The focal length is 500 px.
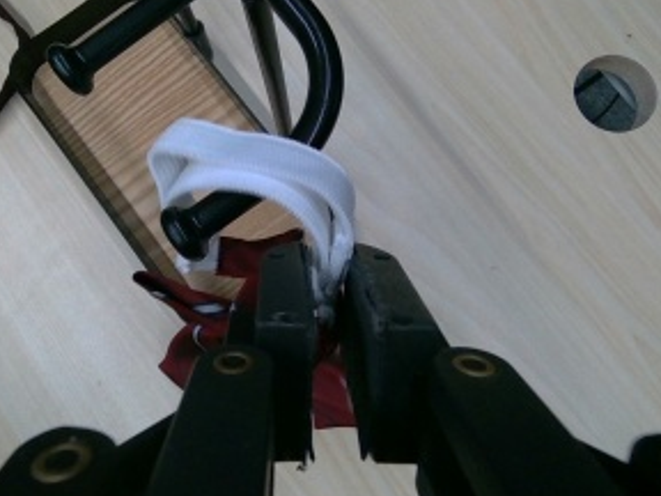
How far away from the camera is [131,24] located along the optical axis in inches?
4.11

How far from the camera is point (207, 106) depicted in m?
0.293

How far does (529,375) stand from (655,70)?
8.03 inches

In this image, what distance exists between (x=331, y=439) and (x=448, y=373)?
237 millimetres

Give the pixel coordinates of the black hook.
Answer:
(232,212)

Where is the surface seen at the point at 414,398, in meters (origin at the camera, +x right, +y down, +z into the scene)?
(0.012, 0.022, 0.075)

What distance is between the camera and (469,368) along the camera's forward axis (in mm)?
71

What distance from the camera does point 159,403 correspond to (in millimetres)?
279

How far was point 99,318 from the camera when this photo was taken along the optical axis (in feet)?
0.927

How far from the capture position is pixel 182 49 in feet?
0.969

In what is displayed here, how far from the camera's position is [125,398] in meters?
0.278

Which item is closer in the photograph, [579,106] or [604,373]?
[604,373]

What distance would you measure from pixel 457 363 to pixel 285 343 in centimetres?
2.4

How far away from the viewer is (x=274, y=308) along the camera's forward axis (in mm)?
78

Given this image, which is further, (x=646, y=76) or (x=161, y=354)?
(x=646, y=76)

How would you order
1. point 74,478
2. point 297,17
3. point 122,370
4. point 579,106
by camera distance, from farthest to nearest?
point 579,106, point 122,370, point 297,17, point 74,478

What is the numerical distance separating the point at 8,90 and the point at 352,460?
1.000 ft

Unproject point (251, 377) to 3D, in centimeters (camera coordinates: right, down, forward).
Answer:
(-1.1, 1.7, 6.6)
